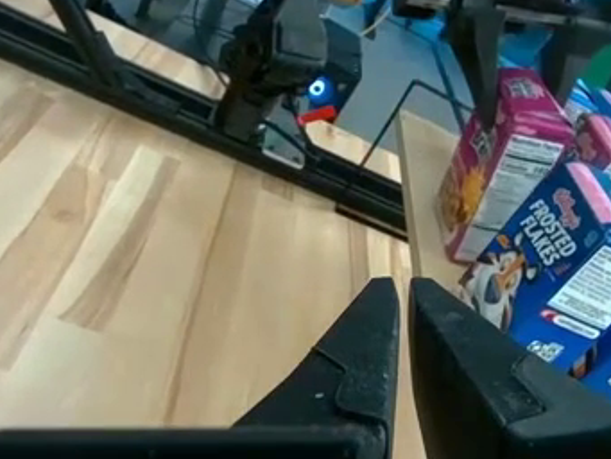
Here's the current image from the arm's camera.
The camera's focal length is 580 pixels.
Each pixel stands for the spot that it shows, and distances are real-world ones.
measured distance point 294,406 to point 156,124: 0.615m.
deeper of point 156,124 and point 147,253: Point 156,124.
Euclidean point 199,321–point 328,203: 0.259m.
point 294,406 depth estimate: 0.062m.
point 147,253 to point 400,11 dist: 0.282m.
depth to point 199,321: 0.473m.
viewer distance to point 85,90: 0.619m.
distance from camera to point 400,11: 0.386m.
